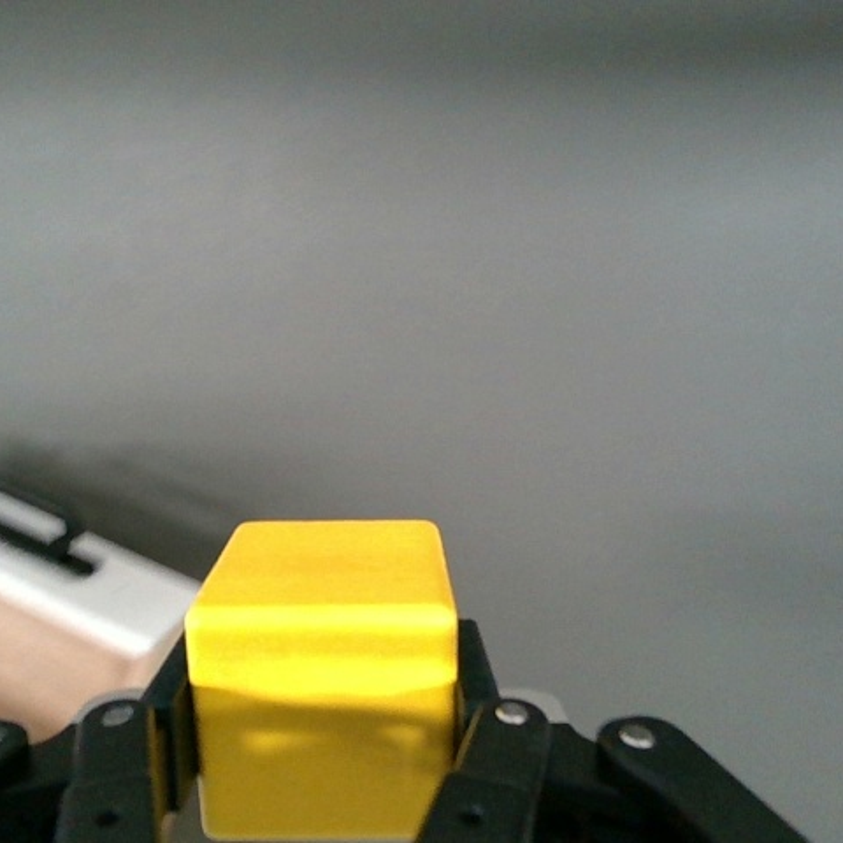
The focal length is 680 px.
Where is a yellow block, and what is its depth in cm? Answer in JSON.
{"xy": [320, 622], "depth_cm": 11.9}
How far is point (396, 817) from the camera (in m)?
0.12
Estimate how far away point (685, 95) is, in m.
0.45
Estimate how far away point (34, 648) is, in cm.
48.1
